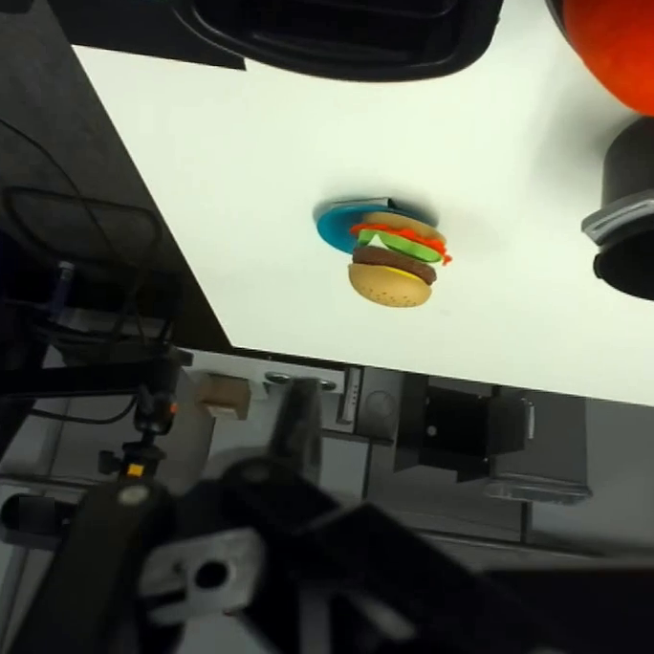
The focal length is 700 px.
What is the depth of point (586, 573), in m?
0.094
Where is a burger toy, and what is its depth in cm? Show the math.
Pixel: (400, 253)
Edge pixels: (381, 304), (409, 218)
Size in pixels = √((409 - 381)² + (304 - 218)²) = 90 px
True size ≈ 7.1 cm
Distance from the camera = focal length × true size / size in pixels = 700 × 7.1 / 90 = 55.2 cm
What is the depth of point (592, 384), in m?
0.980
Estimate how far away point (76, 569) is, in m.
0.092
